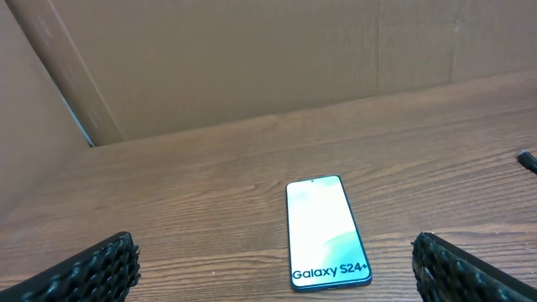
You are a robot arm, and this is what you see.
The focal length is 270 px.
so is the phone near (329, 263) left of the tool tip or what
No
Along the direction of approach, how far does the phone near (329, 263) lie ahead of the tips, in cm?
Roughly 11.3 centimeters
